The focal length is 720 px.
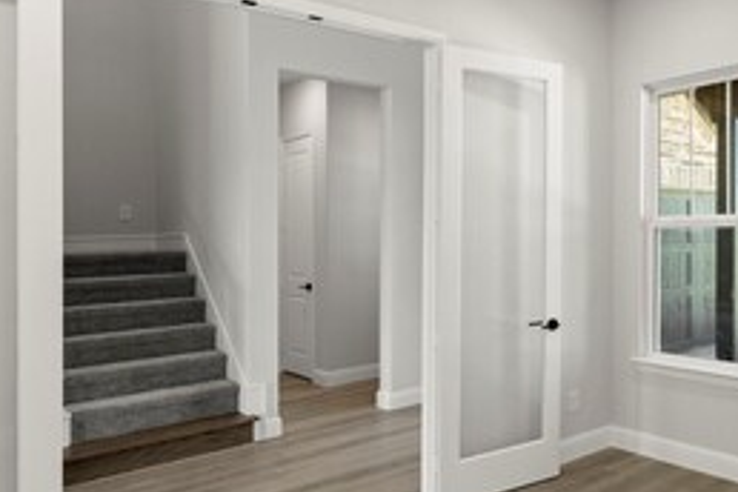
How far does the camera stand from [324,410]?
5990 millimetres

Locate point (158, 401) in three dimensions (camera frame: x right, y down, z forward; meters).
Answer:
(-1.23, 1.01, 5.16)

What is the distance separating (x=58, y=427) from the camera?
2718 mm

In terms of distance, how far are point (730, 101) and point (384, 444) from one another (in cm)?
310

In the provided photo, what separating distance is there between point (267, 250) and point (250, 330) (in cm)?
57

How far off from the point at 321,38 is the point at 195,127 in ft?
4.58

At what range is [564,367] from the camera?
4.20 m

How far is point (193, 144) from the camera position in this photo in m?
6.67

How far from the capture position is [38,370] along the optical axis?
107 inches

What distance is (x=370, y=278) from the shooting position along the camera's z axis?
7.26 m

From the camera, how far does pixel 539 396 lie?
158 inches

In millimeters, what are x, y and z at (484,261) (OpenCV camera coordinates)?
(652, 87, 3882)

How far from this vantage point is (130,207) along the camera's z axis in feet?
25.0

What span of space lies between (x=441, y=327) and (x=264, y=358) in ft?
6.72

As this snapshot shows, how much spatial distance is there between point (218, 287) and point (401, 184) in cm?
160

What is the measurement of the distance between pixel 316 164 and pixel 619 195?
11.9 ft

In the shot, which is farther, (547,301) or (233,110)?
(233,110)

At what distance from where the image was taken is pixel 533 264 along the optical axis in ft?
13.1

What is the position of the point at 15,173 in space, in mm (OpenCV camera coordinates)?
(-1051, -228, 2713)

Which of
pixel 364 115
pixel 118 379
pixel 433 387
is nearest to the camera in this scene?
pixel 433 387

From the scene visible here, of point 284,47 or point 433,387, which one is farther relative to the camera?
point 284,47

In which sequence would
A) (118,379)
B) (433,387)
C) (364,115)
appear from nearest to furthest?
(433,387)
(118,379)
(364,115)

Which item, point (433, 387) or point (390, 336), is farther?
point (390, 336)
